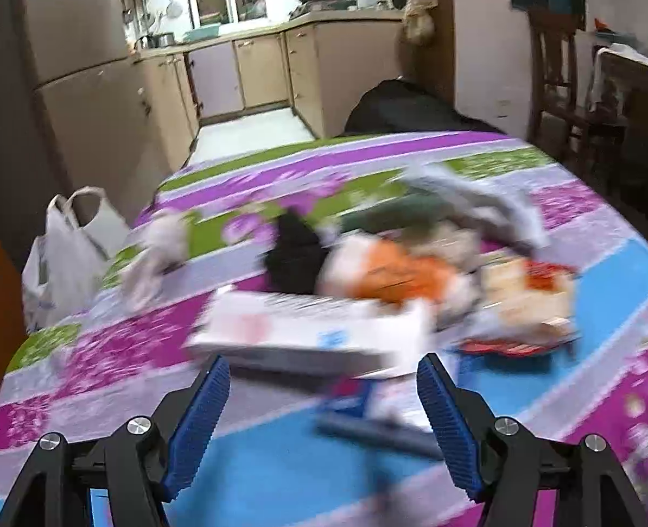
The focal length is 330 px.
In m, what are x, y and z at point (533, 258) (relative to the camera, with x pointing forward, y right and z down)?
(0.241, 0.177, -0.005)

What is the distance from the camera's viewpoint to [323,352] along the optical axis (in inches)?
6.40

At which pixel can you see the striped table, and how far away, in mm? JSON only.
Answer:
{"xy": [270, 488], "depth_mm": 137}

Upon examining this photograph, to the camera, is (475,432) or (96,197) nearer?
(475,432)

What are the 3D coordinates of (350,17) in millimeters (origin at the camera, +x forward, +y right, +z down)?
(1234, 123, -1141)

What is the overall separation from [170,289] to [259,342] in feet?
0.421

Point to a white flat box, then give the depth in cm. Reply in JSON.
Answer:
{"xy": [308, 330], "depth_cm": 17.3}

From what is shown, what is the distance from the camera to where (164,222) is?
0.268 m

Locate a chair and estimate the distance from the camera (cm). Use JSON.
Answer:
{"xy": [563, 80], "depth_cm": 124.5}

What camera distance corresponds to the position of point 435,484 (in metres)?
0.130

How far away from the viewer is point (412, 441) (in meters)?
0.135

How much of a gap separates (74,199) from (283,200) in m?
0.575

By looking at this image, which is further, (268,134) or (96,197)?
(268,134)

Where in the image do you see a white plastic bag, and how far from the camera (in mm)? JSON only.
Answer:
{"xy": [64, 254], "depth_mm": 448}

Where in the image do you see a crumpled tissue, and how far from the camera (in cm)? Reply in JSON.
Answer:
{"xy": [159, 249], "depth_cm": 25.6}

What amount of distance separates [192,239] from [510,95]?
5.583 ft

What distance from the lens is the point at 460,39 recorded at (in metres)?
1.130

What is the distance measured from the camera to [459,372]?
0.580 ft

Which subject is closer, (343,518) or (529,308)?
(343,518)

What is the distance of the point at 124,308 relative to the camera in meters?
0.246

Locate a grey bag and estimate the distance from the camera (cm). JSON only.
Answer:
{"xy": [482, 205], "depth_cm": 25.5}

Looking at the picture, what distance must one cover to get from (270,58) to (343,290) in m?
3.003

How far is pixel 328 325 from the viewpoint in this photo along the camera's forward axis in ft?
0.570
